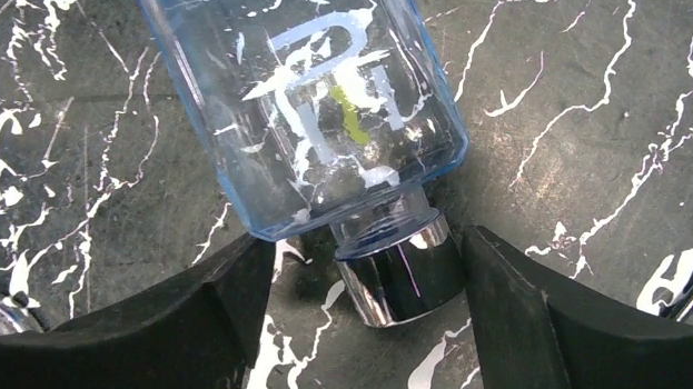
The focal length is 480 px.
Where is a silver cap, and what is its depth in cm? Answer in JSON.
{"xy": [403, 280], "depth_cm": 12.6}
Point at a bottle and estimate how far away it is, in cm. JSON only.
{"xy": [298, 69], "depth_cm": 13.3}
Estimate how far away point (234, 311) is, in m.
0.10
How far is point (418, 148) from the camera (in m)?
0.13
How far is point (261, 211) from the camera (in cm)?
12.5
